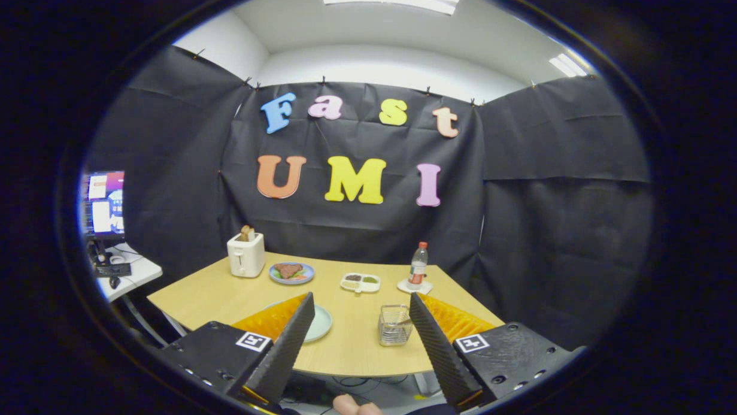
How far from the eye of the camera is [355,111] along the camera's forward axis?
3.541 ft

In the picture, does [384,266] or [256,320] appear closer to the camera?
[256,320]

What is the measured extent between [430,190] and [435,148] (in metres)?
0.314

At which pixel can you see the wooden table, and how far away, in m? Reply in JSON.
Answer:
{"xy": [352, 347], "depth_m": 0.359}

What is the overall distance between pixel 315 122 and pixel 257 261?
0.963 meters

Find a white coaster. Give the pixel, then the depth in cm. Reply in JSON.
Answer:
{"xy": [415, 287], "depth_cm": 70.7}

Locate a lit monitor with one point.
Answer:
[103,203]

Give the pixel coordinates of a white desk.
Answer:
(130, 272)

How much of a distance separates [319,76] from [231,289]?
1.504m

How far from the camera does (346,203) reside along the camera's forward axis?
114.3cm

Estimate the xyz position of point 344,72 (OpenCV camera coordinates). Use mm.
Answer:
(-170, -1101, 1022)

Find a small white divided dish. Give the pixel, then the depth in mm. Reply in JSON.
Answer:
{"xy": [360, 282], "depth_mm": 751}

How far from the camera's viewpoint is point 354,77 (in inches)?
40.57

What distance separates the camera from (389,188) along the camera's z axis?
1.146 metres

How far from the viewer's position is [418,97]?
1.080 m

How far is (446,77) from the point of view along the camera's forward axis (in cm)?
103.9

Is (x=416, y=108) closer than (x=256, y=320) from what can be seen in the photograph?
No

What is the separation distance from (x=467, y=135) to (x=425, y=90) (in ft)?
1.507

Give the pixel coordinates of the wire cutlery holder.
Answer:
(394,324)

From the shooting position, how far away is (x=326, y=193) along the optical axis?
1129 millimetres

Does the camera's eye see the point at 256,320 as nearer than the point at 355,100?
Yes

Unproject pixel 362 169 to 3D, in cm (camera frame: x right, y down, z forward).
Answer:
(-3.6, -26.2, 113.1)

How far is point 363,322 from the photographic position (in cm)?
48.6
